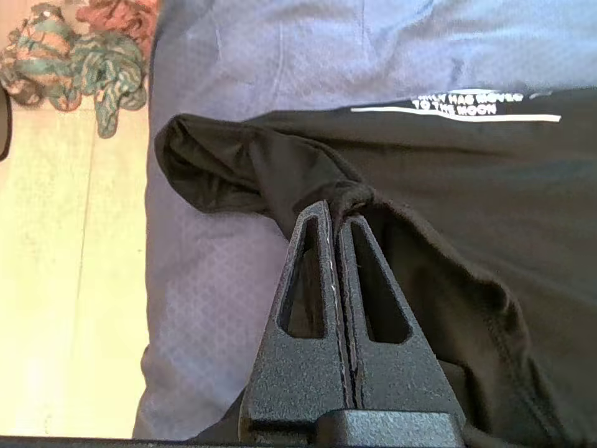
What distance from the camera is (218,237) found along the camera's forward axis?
0.277m

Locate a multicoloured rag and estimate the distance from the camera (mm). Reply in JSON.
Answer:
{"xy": [76, 61], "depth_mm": 942}

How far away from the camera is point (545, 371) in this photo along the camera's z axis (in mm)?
243

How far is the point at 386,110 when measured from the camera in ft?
0.973

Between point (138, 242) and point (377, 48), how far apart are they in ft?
2.328

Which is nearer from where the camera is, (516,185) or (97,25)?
(516,185)

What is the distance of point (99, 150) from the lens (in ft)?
3.045

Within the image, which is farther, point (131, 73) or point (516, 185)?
point (131, 73)

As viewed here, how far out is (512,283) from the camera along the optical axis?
0.264m

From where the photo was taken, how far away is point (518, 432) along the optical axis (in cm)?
22.8

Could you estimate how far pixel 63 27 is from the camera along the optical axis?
0.980m

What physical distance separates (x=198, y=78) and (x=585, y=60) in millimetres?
333

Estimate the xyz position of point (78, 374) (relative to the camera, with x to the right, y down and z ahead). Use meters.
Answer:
(-0.440, 0.301, 0.793)

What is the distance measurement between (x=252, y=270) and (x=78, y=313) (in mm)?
719

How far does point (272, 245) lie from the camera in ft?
0.902

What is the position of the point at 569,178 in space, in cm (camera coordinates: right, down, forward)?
(20.6, -3.5, 30.9)

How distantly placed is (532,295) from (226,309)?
20.0cm

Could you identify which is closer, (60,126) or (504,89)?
(504,89)

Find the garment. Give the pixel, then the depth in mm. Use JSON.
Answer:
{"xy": [550, 218], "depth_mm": 297}
